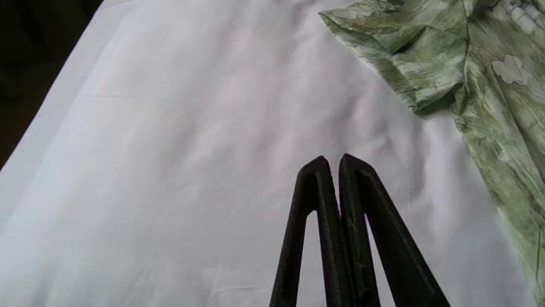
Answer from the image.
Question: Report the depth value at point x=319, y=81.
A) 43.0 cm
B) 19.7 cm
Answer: A)

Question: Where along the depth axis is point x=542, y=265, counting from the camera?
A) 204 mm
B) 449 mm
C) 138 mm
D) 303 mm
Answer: D)

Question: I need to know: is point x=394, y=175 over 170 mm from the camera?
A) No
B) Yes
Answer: B)

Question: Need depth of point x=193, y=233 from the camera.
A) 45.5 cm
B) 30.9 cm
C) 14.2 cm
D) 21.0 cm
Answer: B)

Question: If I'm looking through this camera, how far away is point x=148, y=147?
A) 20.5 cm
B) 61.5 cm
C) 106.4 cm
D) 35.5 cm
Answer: D)

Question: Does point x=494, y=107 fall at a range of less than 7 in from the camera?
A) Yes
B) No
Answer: B)

